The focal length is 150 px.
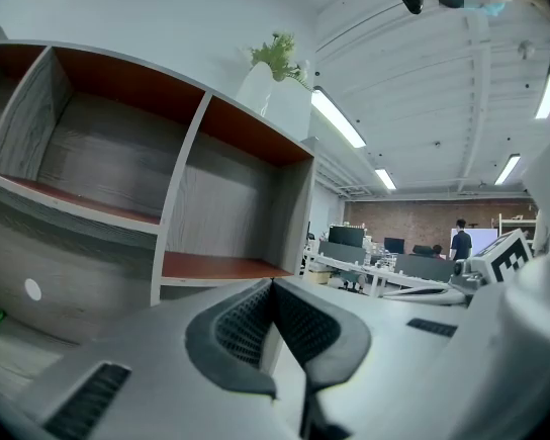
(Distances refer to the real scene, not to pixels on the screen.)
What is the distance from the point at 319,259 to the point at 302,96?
2338mm

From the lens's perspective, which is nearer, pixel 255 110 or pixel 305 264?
pixel 255 110

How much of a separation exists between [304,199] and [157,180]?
307 mm

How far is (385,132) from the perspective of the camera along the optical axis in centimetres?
187.2

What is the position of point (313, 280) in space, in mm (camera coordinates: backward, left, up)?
(-2483, -656, -1030)

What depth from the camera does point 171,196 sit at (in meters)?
0.162

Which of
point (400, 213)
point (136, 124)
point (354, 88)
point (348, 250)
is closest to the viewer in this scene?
point (136, 124)

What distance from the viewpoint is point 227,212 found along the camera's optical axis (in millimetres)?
342

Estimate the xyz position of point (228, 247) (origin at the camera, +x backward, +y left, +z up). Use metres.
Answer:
(-0.350, 0.108, -0.065)

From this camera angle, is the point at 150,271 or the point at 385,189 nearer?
the point at 150,271

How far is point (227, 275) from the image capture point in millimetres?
233

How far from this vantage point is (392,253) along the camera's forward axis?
3.505 metres

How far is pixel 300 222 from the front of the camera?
1.071 feet

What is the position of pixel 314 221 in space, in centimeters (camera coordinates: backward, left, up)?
(-386.8, -102.6, -3.3)

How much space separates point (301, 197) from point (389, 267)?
2127mm

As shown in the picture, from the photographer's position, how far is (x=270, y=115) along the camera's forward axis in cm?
39.4

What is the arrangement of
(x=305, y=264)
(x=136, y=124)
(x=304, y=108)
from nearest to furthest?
(x=136, y=124), (x=304, y=108), (x=305, y=264)

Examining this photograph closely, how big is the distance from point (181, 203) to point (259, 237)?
0.206 metres

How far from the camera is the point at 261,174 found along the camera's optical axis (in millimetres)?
386

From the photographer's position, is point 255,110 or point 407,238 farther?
point 407,238

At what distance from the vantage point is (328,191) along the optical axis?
4.125m

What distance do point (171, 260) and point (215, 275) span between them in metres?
0.085

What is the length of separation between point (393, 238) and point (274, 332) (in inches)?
183.88
